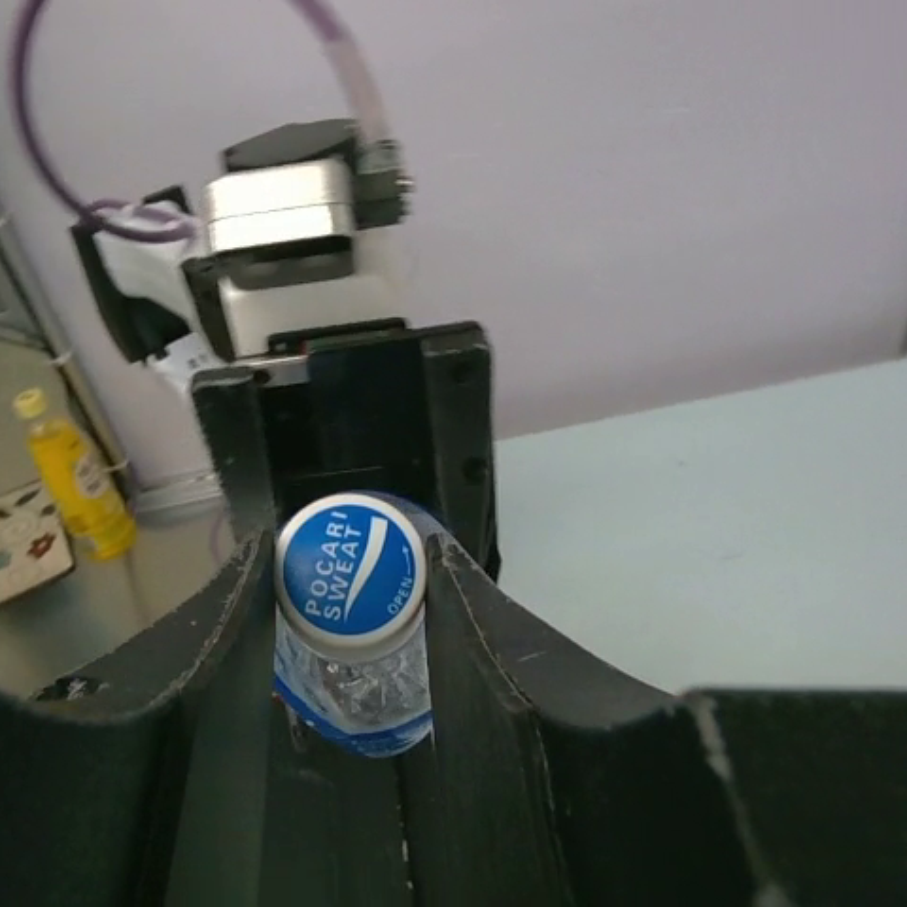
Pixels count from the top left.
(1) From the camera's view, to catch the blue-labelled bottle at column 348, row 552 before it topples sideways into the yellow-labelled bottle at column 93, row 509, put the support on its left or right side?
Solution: Left
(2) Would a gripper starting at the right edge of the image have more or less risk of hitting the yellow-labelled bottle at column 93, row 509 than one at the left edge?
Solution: Less
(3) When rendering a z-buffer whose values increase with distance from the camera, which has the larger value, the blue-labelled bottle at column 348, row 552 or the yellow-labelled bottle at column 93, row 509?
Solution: The yellow-labelled bottle
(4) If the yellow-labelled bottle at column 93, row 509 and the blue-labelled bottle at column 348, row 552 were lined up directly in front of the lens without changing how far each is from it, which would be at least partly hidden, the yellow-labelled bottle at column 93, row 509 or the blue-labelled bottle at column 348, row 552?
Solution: The yellow-labelled bottle
